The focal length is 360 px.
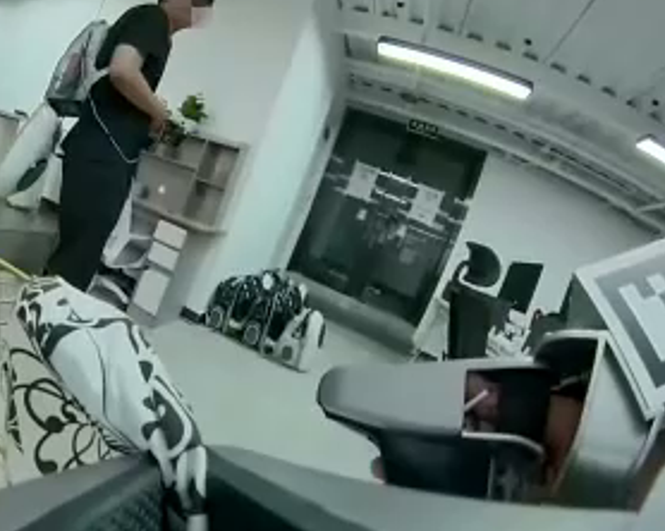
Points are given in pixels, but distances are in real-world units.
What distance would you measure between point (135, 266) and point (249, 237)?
0.99 meters

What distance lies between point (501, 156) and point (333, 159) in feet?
6.86

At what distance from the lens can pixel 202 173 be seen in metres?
2.21

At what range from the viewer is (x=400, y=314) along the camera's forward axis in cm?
483.7

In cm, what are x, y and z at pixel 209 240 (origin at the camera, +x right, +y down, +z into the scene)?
(-78.6, -16.8, 226.7)

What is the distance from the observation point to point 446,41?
2.83m

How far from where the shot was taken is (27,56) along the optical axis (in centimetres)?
232.2

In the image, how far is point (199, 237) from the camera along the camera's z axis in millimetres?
2115

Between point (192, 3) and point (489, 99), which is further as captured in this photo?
point (489, 99)

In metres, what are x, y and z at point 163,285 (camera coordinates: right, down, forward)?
(-0.951, 0.123, 1.919)

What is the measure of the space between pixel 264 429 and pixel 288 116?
6.741 ft

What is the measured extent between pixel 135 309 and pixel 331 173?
3.40 m

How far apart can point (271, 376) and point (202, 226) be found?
1.00 meters

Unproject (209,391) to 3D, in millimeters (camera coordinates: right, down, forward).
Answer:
(-561, 622, 1636)

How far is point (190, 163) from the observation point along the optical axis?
87.80 inches

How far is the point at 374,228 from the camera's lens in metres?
4.80

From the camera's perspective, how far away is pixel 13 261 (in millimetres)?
1569

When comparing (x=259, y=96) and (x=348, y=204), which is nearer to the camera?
(x=259, y=96)

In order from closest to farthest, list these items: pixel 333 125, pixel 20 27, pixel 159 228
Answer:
pixel 159 228
pixel 20 27
pixel 333 125

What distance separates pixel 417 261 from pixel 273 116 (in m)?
3.03

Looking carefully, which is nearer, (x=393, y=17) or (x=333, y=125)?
(x=393, y=17)

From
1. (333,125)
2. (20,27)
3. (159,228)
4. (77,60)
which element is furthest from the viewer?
(333,125)

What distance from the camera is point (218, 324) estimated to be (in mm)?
2393
